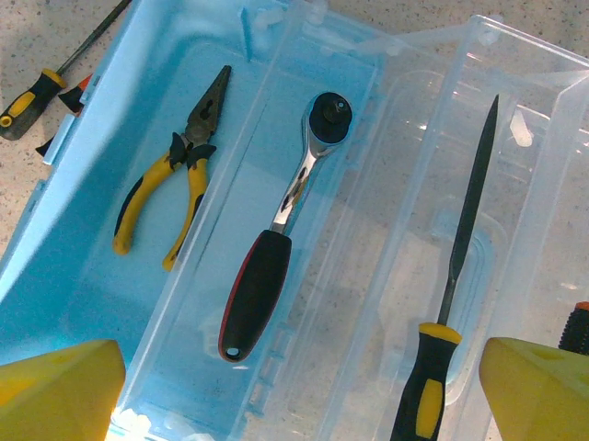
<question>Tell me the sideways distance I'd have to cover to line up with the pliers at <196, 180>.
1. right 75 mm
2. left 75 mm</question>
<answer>2</answer>
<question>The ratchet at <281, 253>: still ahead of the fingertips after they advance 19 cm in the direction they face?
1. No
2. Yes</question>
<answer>1</answer>
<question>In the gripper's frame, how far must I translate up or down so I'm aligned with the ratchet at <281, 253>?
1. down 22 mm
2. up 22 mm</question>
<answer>1</answer>
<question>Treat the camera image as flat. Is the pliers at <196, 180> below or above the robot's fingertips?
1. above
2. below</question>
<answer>1</answer>
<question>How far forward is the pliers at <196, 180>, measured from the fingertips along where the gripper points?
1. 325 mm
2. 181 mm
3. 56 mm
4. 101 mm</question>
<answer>2</answer>
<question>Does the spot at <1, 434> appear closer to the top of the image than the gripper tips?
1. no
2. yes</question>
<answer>1</answer>
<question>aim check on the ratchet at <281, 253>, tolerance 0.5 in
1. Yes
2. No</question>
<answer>2</answer>
